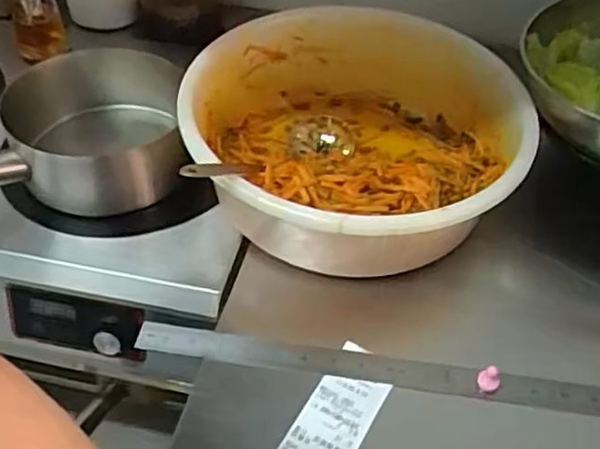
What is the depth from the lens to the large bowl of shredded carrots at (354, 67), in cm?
70.8
